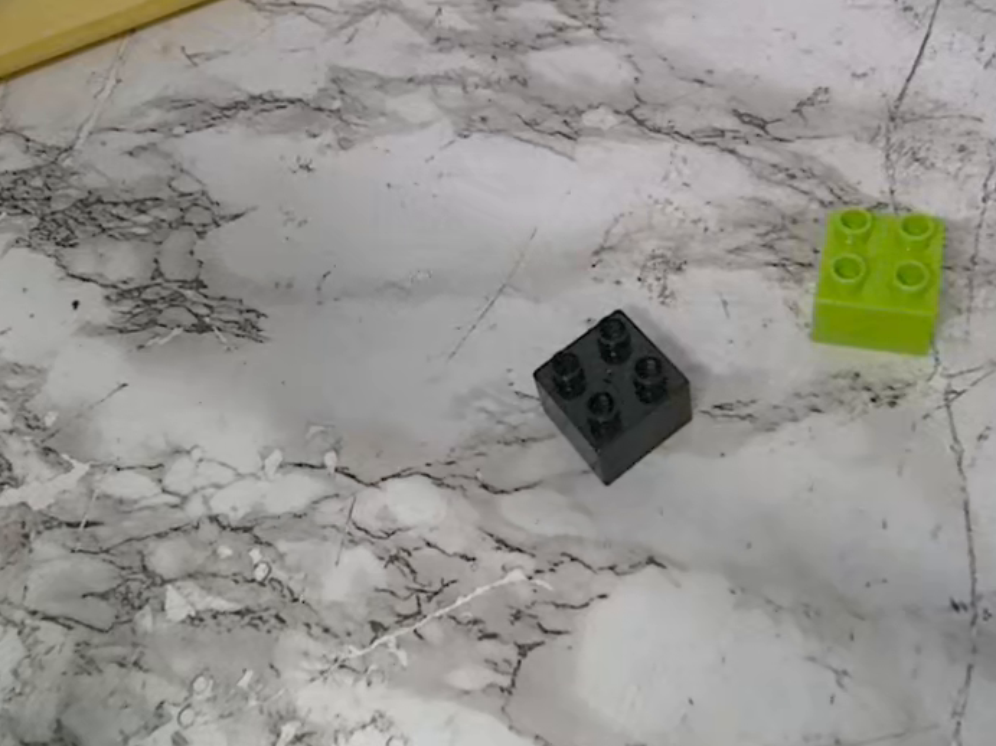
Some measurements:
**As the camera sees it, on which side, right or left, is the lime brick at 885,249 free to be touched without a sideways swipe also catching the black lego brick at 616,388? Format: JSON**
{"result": "right"}

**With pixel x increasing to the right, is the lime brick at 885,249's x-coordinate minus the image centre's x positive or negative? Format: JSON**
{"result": "positive"}

